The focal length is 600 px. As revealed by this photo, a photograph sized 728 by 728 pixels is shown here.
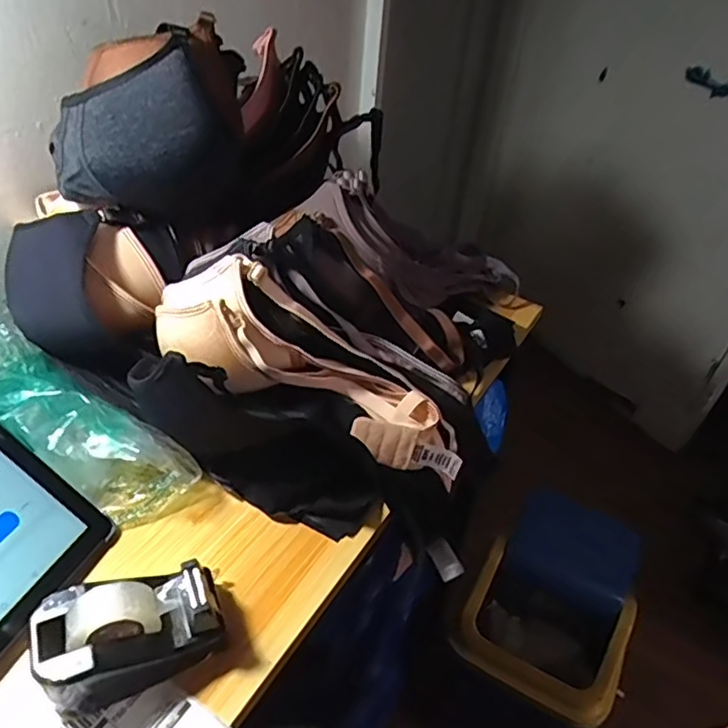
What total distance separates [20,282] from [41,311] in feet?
0.120

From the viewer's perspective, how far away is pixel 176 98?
0.424 m

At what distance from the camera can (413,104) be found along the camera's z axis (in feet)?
4.984

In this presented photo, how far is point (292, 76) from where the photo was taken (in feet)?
1.672

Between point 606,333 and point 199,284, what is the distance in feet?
4.198

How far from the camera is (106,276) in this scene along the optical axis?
483mm

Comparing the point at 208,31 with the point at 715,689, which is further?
the point at 715,689

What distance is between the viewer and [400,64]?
58.26 inches

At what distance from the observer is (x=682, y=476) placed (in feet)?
3.971

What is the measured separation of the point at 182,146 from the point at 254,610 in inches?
12.82

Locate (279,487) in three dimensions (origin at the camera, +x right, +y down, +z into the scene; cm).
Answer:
(-6.2, 9.2, 44.1)

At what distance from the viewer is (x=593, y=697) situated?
68.4 cm

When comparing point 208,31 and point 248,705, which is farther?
point 208,31

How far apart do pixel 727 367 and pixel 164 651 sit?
1.338m

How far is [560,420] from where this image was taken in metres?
1.625

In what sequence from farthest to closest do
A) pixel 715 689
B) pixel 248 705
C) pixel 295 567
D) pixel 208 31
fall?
pixel 715 689 → pixel 208 31 → pixel 295 567 → pixel 248 705

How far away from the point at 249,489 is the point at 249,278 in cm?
15.6

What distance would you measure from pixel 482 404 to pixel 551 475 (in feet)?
2.168

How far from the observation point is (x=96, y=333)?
1.477ft

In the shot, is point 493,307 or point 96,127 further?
point 493,307

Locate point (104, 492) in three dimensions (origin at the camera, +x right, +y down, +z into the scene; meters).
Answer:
(-0.193, 0.096, 0.443)

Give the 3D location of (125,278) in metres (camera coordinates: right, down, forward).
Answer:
(-0.198, -0.071, 0.494)

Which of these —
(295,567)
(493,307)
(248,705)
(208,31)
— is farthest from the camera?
(493,307)
